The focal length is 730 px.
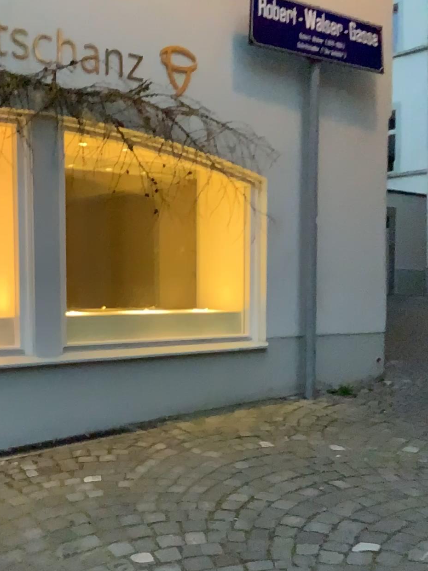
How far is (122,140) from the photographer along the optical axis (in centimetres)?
421

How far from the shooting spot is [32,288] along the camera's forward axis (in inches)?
160

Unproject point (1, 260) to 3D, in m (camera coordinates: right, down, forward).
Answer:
(-1.21, -0.14, 4.12)

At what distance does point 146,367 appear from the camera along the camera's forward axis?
450 centimetres

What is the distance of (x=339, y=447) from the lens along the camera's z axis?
12.7ft

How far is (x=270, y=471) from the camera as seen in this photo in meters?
3.51

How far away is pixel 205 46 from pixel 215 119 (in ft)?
1.53

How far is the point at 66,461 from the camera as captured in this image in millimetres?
3609

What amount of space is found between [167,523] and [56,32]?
2.71 meters

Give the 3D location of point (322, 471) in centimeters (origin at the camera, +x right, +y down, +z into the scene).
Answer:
(52, 89, 351)

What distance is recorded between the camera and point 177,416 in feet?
14.8

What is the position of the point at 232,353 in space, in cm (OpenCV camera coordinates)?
(12, 46, 489)

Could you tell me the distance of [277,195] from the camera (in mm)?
5044

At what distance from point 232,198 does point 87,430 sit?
69.7 inches

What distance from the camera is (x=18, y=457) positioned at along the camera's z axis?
3650mm

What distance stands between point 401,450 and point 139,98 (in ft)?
8.19
